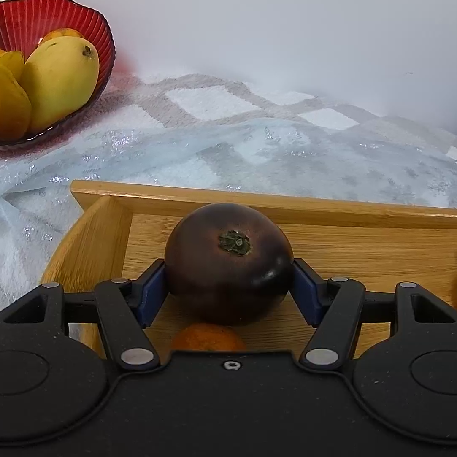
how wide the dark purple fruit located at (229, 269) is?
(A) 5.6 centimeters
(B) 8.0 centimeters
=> A
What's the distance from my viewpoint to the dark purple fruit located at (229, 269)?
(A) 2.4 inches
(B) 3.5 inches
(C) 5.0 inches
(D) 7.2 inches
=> C
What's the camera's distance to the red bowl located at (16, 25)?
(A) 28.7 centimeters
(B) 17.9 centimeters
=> A
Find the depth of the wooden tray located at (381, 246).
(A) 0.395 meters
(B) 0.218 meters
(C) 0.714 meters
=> B
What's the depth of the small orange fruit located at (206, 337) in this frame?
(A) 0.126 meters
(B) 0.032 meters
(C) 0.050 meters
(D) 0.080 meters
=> A
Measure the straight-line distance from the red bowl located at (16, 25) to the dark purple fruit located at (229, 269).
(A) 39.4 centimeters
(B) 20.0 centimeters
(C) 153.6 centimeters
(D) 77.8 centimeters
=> A
